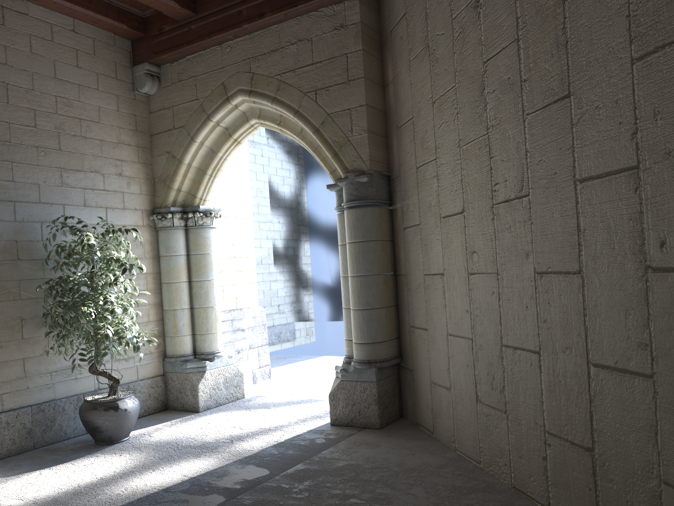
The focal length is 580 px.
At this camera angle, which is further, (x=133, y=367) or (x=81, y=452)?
(x=133, y=367)

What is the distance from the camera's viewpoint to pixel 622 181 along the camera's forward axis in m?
1.95

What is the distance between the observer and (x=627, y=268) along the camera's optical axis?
1956 millimetres

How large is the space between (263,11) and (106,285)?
88.1 inches

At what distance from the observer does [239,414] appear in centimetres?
471

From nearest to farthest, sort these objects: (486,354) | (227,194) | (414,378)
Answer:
(486,354), (414,378), (227,194)

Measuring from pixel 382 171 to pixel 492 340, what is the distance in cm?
167

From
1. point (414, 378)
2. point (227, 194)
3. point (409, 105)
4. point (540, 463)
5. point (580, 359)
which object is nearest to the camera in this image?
point (580, 359)

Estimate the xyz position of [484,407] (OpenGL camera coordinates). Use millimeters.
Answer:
(764, -657, -3014)

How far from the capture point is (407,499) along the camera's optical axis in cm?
273

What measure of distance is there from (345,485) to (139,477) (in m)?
1.21

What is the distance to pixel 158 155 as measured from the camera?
501 centimetres

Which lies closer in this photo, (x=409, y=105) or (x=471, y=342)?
(x=471, y=342)

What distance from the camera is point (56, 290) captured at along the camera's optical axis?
3892 mm

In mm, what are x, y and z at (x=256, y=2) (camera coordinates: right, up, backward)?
(-584, 2011, -4224)

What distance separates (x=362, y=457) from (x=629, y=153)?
2.22 meters

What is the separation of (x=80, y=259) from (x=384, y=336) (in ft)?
6.89

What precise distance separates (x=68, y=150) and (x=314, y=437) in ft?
9.18

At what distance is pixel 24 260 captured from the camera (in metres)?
4.06

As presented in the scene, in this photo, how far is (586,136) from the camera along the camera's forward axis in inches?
83.2

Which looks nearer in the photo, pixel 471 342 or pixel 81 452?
pixel 471 342

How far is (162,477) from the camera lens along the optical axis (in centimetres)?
327

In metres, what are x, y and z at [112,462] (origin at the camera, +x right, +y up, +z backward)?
(-1.39, -1.13, -3.61)
